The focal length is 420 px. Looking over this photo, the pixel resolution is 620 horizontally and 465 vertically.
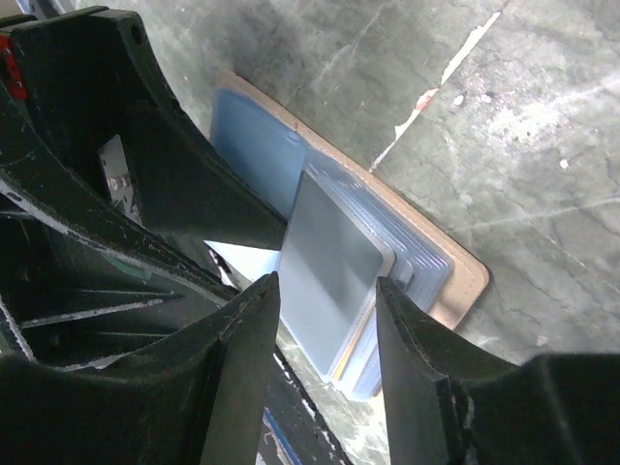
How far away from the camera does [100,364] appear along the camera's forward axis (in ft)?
0.510

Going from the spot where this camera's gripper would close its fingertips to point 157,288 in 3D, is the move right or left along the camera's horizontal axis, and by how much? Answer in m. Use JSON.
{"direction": "left", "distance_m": 0.059}

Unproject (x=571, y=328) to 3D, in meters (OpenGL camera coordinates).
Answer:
(0.080, -0.029, -0.122)

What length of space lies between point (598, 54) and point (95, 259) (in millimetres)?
158

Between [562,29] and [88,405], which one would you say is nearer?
[88,405]

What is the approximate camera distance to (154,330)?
6.36 inches

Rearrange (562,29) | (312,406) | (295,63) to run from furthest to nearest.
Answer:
(312,406)
(295,63)
(562,29)

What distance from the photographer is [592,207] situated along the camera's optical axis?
10.7 centimetres

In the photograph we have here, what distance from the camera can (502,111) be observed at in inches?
4.61

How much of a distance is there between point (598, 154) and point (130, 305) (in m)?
0.149

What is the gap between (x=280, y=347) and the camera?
0.268 metres

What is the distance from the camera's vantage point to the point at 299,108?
0.181 metres

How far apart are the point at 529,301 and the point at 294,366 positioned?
0.167m

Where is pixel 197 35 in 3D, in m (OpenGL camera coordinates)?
(-0.058, 0.103, -0.222)

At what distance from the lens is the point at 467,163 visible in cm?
13.0

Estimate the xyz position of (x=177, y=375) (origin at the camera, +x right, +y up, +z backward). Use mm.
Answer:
(-19, -21, -63)

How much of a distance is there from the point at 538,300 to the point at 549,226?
0.026 meters

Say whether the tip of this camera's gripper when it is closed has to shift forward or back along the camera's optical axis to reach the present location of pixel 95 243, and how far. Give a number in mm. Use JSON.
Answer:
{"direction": "back", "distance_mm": 21}

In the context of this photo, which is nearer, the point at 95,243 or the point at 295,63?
the point at 95,243

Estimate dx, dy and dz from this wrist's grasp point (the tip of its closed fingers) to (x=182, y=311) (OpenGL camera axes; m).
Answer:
(-0.052, -0.011, -0.007)

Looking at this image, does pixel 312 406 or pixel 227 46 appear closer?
pixel 227 46

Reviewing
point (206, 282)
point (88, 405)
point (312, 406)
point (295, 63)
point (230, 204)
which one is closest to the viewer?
point (88, 405)

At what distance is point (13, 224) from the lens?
133mm

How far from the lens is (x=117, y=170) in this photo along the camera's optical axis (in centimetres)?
19.1

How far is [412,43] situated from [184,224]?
0.134 metres

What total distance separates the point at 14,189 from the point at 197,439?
0.284 ft

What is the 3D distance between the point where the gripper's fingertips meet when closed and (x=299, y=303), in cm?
5.4
